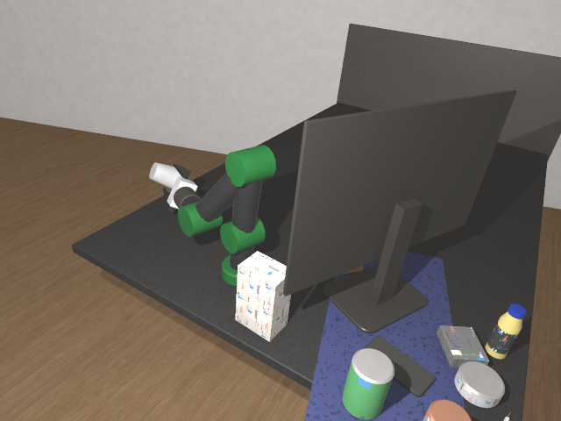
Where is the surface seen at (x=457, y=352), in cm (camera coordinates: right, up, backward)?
(36.8, -29.6, -86.9)

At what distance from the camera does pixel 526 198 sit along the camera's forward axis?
1569 mm

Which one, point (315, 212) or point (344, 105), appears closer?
point (315, 212)

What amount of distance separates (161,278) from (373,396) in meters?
0.568

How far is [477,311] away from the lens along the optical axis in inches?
40.19

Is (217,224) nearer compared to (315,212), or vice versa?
(315,212)

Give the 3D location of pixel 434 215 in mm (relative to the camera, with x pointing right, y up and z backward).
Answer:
(364, -12, -985)

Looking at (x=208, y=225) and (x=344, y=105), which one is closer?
(x=208, y=225)

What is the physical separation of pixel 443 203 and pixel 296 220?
44.4 cm

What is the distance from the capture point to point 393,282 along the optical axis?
0.979 meters

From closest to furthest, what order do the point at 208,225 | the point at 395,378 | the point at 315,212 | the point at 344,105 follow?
1. the point at 315,212
2. the point at 395,378
3. the point at 208,225
4. the point at 344,105

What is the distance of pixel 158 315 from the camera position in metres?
1.985

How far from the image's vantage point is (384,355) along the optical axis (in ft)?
2.428

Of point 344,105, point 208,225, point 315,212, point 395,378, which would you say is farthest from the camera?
point 344,105

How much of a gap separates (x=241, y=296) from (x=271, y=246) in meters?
0.308

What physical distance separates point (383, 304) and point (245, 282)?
0.358 m

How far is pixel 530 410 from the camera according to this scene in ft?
5.705

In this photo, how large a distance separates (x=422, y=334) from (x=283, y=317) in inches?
12.57

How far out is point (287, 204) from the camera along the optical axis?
1.374 metres

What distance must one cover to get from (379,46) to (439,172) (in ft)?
4.898

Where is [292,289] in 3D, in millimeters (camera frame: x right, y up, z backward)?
(23, -156, -814)

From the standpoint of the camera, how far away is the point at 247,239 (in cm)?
95.6

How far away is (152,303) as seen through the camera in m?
2.049
